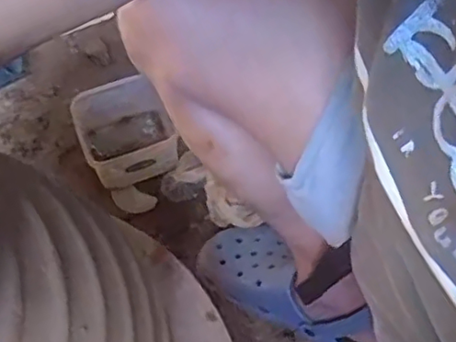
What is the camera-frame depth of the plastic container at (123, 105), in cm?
88.2
